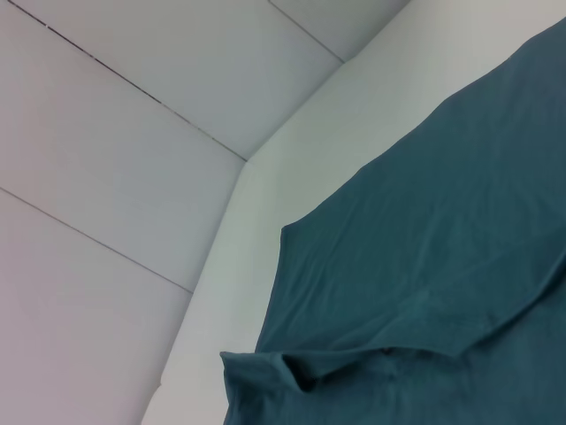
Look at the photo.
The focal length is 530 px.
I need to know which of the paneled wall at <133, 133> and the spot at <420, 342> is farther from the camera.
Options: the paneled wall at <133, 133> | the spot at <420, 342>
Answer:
the paneled wall at <133, 133>
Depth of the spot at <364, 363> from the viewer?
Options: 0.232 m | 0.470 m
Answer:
0.470 m
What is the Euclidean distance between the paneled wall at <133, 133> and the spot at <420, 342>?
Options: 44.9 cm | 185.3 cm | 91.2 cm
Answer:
91.2 cm
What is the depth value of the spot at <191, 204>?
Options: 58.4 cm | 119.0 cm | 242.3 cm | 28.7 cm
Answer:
119.0 cm
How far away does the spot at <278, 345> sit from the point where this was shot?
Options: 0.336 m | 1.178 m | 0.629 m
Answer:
0.629 m
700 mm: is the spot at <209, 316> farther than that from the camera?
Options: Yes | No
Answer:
Yes
